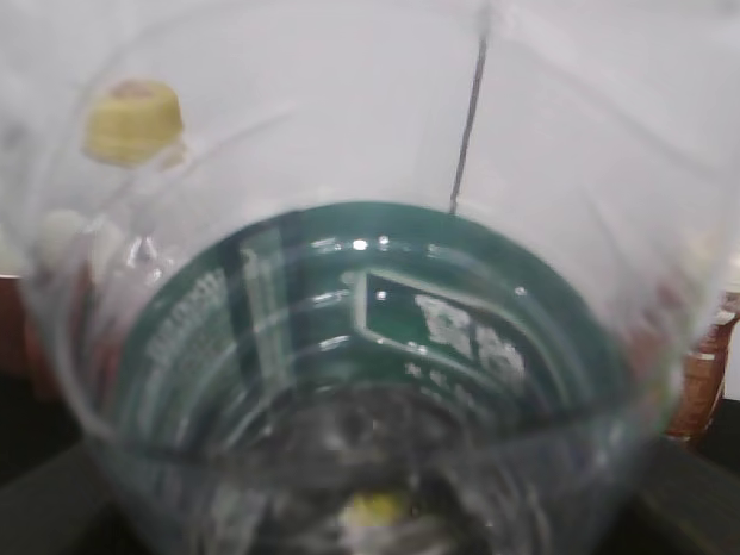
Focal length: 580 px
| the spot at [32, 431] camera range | 33.4 cm |
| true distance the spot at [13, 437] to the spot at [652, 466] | 35.0 cm |
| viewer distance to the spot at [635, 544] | 6.7 cm |
